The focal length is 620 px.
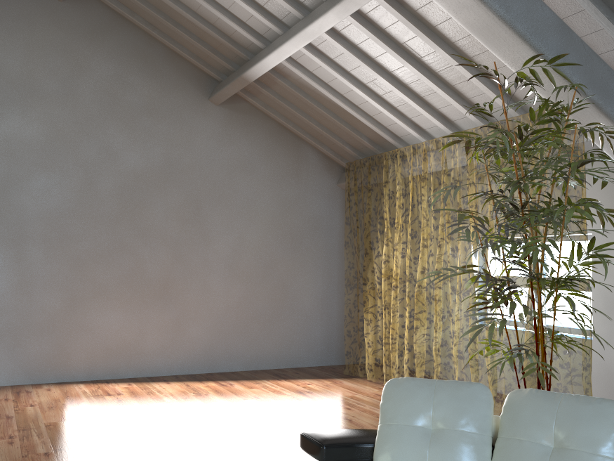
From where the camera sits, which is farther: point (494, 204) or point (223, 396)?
point (223, 396)

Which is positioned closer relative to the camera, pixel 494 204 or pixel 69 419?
pixel 494 204

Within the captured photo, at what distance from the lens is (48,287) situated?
6591 millimetres

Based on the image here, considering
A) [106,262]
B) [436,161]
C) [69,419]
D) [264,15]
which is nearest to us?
[69,419]

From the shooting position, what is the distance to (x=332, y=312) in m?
8.13

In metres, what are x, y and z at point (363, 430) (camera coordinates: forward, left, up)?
(2.87, -0.26, -0.92)

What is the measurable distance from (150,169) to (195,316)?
1.78 m

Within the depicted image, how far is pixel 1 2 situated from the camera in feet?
21.4

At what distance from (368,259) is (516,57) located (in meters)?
21.7

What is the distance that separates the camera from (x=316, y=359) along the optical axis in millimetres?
7993

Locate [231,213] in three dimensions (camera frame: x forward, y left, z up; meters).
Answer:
(7.55, 0.92, 0.21)

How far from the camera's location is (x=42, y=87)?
666cm

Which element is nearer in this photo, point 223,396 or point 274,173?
point 223,396

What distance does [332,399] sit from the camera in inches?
236

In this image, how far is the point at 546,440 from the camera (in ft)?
7.77

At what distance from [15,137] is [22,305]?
175 centimetres

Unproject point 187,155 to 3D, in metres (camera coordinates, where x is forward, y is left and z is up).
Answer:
(7.34, 1.40, 0.88)

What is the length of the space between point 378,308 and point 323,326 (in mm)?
8349

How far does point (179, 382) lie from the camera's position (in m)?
6.71

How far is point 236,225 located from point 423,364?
1640cm

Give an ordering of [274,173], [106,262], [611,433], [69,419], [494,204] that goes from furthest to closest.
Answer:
[274,173] > [106,262] > [69,419] > [494,204] > [611,433]

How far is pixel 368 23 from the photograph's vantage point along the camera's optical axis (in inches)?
204

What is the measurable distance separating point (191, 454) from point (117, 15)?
5045mm
